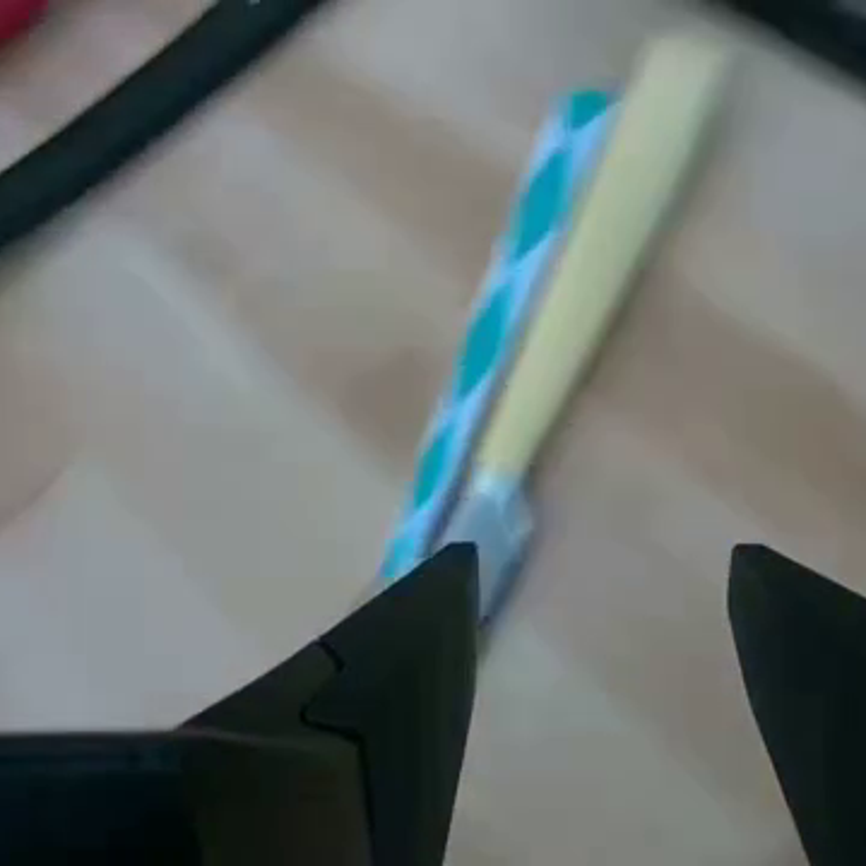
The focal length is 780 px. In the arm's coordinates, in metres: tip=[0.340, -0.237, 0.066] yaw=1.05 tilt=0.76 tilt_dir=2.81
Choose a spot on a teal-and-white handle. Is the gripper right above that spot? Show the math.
Teal-and-white handle: at (568, 143)
Going straight down, the gripper lands at: (633, 632)
Offset right in the picture ≈ -0.007 m
Offset up in the picture ≈ 0.108 m
Picture right, in the arm's axes = (cos(yaw), sin(yaw)) = (cos(1.05), sin(1.05)) = (0.498, 0.867)
Picture up, in the arm's axes = (-sin(yaw), cos(yaw)) = (-0.867, 0.498)
Move = offset right × picture right + offset up × picture up = -0.007 × (0.498, 0.867) + 0.108 × (-0.867, 0.498) = (-0.097, 0.048) m
New position = tip + move = (0.340, -0.237) + (-0.097, 0.048) = (0.243, -0.189) m
Length of the move = √((-0.097)² + 0.048²) = 0.108 m
Lined up (within 0.02 m)? 0.108 ≥ 0.02, so no
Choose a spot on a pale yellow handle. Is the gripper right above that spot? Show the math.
Pale yellow handle: at (677, 87)
Going straight down, the gripper lands at: (633, 632)
Offset right in the picture ≈ 0.018 m
Offset up in the picture ≈ 0.117 m
Picture right, in the arm's axes = (cos(yaw), sin(yaw)) = (cos(1.05), sin(1.05)) = (0.498, 0.867)
Picture up, in the arm's axes = (-sin(yaw), cos(yaw)) = (-0.867, 0.498)
Move = offset right × picture right + offset up × picture up = 0.018 × (0.498, 0.867) + 0.117 × (-0.867, 0.498) = (-0.092, 0.074) m
New position = tip + move = (0.340, -0.237) + (-0.092, 0.074) = (0.248, -0.163) m
Length of the move = √((-0.092)² + 0.074²) = 0.118 m
Lined up (within 0.02 m)? 0.118 ≥ 0.02, so no
